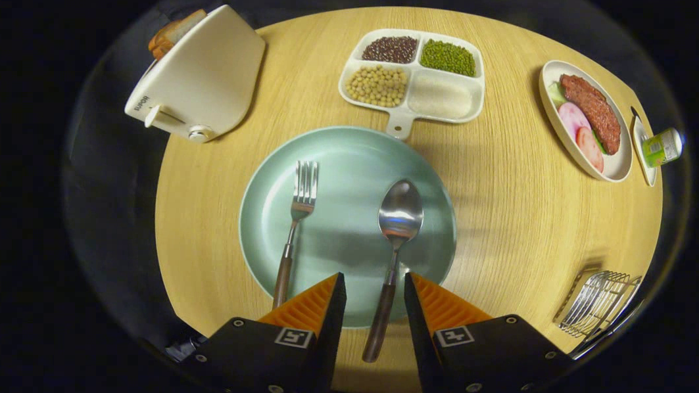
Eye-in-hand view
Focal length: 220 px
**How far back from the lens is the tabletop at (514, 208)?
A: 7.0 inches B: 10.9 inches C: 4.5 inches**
A

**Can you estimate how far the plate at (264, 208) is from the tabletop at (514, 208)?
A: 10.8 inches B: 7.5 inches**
A

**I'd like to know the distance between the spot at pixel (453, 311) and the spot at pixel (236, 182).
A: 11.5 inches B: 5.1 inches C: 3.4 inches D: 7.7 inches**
A

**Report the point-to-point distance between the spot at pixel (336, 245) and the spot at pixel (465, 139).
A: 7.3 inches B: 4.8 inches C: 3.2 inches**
A

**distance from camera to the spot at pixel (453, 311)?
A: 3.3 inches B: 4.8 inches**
A

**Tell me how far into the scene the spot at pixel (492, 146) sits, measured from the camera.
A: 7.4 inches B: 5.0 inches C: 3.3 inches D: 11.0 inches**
A

